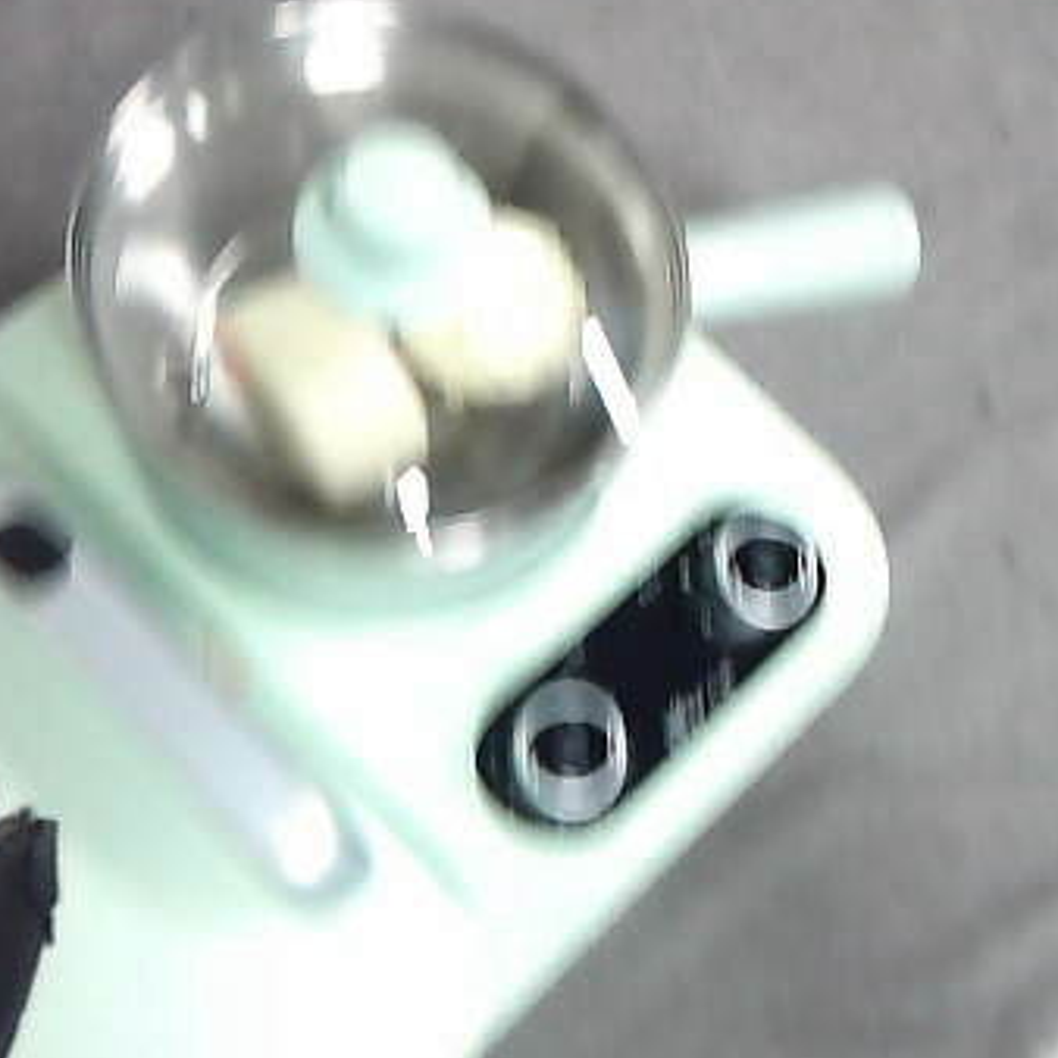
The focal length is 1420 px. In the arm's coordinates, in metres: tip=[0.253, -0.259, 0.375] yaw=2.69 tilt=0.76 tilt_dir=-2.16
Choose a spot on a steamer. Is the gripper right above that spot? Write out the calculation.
Steamer: pixel (386, 277)
Spot straight below the gripper: (463, 1018)
Offset right in the image ≈ -0.026 m
Offset up in the image ≈ 0.160 m
Image right, in the arm's axes = (cos(yaw), sin(yaw)) = (cos(2.69), sin(2.69)) = (-0.900, 0.436)
Image up, in the arm's axes = (-sin(yaw), cos(yaw)) = (-0.436, -0.900)
Move = offset right * image right + offset up * image up = -0.026 * (-0.900, 0.436) + 0.160 * (-0.436, -0.900) = (-0.046, -0.155) m
Goal = tip + move = (0.253, -0.259) + (-0.046, -0.155) = (0.207, -0.414) m
Length of the move = sqrt((-0.046)^2 + (-0.155)^2) = 0.162 m
Lined up (within 0.02 m)? 0.162 >= 0.02, so no
